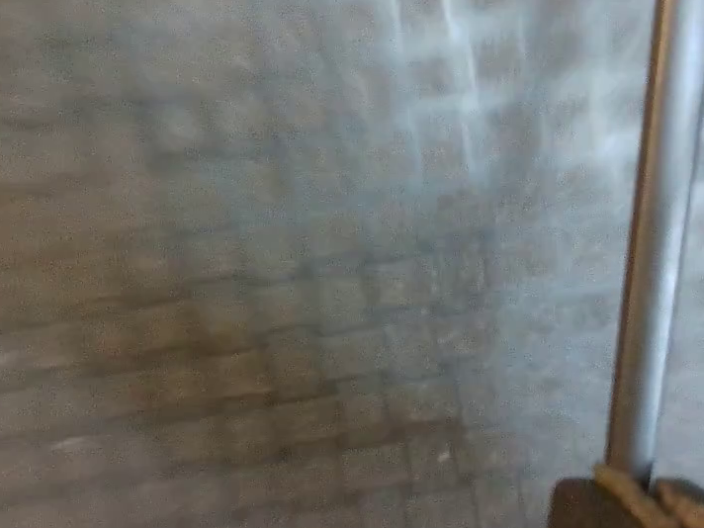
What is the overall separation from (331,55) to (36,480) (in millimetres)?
102

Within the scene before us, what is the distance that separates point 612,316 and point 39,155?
0.114 metres

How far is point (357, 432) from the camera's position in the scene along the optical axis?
178 mm

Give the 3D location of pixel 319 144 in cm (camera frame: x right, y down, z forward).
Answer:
(-0.6, -2.2, 16.9)

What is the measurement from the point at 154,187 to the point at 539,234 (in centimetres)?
7.3

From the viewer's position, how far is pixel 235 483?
17.9 centimetres

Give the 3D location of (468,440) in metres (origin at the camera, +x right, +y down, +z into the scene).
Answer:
(0.023, 0.035, 0.180)

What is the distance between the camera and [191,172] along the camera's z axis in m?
0.168

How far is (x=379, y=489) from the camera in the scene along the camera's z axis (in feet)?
0.592

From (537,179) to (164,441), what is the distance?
89mm

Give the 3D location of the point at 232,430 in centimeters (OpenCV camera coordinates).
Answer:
(-2.4, 3.3, 17.7)

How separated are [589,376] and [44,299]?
107mm

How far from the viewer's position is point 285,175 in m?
0.170

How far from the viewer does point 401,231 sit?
17.2cm

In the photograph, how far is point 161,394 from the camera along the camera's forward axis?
17.5 centimetres

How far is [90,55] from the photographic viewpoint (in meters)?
0.164

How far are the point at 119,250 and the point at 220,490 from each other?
0.053 metres

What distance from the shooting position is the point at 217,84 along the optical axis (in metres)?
0.166
